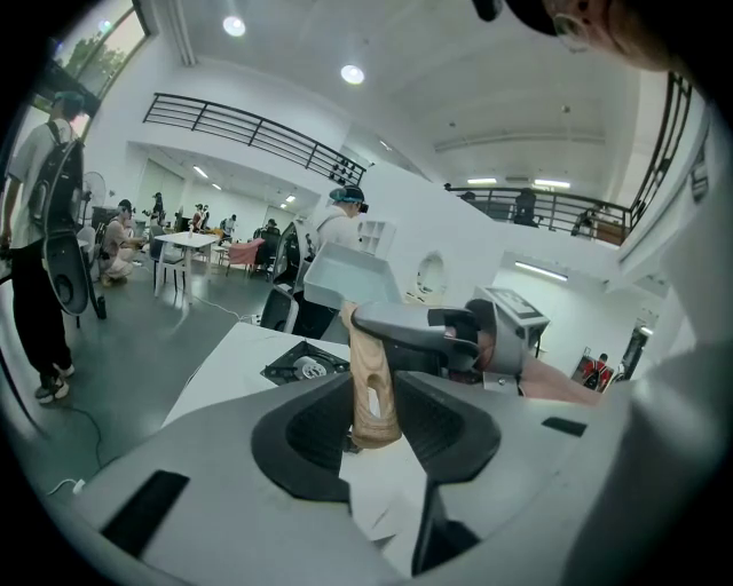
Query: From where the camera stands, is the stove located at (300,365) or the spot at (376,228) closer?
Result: The stove located at (300,365).
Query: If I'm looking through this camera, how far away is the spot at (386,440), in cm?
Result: 9.3 cm.
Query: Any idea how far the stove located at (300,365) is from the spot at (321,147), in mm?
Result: 4935 mm.
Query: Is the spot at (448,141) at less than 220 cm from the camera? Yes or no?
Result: No.
